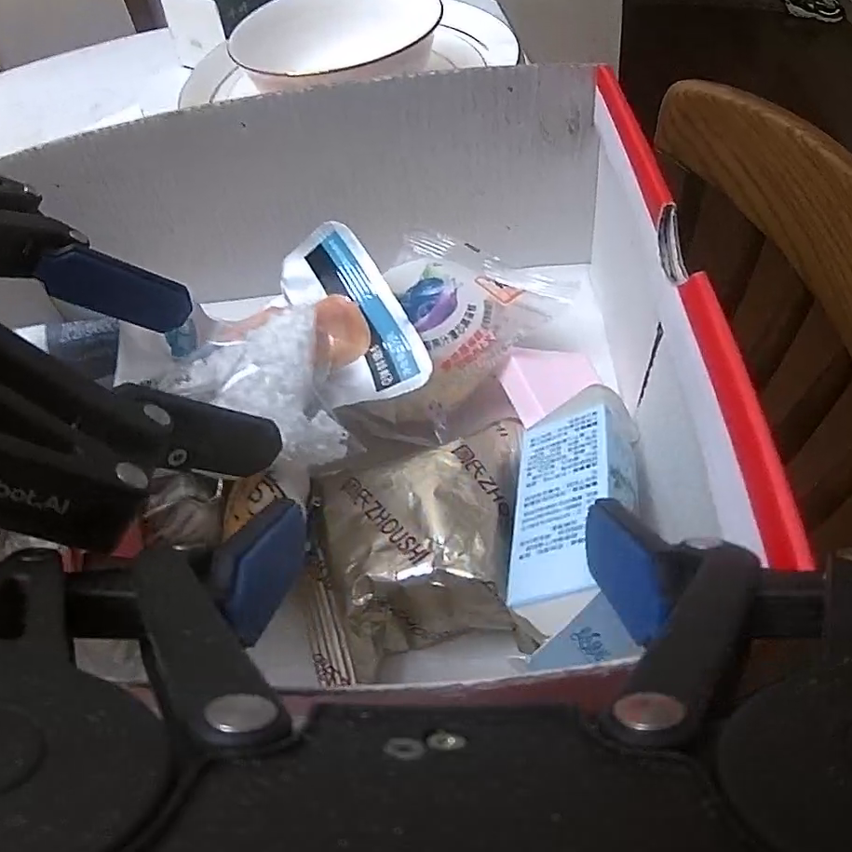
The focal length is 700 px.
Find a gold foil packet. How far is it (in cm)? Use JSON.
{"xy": [426, 517], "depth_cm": 20.9}
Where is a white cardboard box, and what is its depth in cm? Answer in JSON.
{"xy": [371, 163], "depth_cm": 27.7}
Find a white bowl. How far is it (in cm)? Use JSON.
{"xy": [333, 33], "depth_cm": 36.8}
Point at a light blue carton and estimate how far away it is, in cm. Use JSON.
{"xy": [561, 470], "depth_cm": 20.8}
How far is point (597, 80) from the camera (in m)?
0.25
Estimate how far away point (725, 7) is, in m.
2.13
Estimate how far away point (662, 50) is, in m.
1.93
